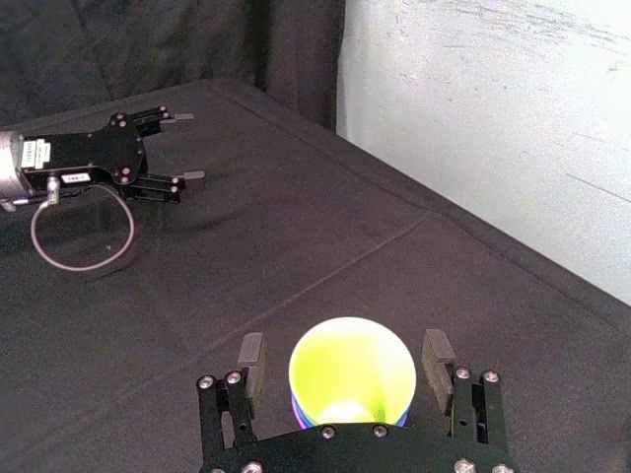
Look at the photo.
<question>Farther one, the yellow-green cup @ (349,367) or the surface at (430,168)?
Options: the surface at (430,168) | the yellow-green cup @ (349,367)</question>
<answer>the surface at (430,168)</answer>
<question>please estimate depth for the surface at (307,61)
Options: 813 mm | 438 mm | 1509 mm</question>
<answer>813 mm</answer>
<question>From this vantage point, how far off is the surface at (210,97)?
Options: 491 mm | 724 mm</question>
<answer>724 mm</answer>
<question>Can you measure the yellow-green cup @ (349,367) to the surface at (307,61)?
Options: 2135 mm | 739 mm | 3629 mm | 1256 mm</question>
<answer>739 mm</answer>
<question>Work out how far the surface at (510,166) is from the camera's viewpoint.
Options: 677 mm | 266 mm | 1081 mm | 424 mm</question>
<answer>677 mm</answer>
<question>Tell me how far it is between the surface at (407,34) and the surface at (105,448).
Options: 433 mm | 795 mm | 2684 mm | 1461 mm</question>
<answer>795 mm</answer>
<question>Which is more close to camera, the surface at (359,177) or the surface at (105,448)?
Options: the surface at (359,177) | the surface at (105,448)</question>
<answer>the surface at (105,448)</answer>
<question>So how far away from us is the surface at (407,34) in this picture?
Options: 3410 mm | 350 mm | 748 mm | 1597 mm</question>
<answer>748 mm</answer>
